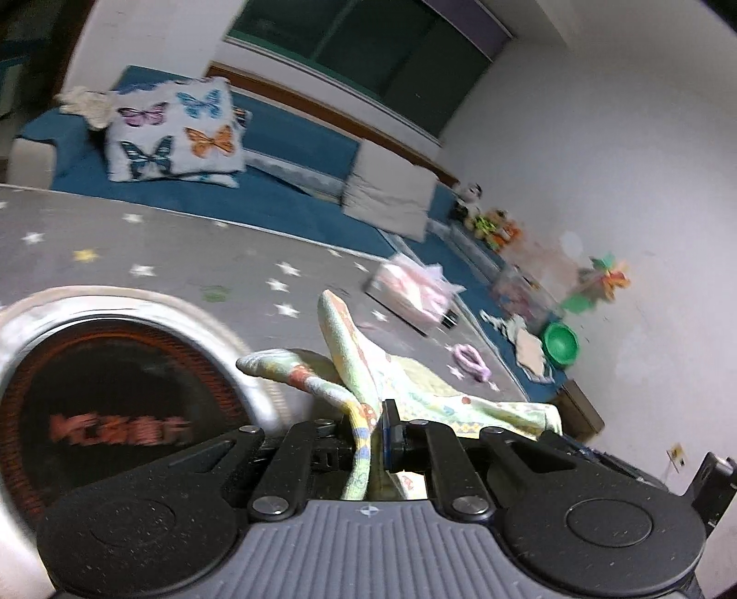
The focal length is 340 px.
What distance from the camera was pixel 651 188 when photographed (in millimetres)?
1368

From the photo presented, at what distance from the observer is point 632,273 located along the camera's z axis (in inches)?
58.30

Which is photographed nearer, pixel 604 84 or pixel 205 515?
pixel 205 515

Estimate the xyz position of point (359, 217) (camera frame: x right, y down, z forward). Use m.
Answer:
(-0.064, -0.587, 1.830)

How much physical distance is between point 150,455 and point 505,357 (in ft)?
4.754

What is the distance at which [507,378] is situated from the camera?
584 millimetres

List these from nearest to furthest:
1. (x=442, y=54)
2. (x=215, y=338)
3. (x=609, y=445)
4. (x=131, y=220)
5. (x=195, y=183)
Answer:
(x=215, y=338) < (x=131, y=220) < (x=195, y=183) < (x=609, y=445) < (x=442, y=54)

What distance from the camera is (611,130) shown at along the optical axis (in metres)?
1.540

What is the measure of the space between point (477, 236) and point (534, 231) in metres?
0.394

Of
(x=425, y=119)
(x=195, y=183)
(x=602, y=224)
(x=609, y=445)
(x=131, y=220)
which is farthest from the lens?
(x=425, y=119)

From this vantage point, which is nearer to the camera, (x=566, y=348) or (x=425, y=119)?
(x=566, y=348)

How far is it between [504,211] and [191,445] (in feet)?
7.816

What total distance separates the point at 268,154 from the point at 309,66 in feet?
2.881

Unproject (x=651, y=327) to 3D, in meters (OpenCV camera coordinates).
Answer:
(1.488, 0.020, 1.374)

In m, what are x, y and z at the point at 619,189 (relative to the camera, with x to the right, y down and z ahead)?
(1.482, -0.806, 1.538)

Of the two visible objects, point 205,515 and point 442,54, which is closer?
point 205,515

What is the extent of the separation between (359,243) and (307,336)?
1255 mm

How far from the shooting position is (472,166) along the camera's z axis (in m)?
2.436

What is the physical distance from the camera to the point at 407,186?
1902 mm

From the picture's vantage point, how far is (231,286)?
0.373 metres

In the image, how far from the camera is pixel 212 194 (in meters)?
1.167

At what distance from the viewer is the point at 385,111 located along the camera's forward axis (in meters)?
2.247

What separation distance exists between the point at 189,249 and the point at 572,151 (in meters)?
2.343
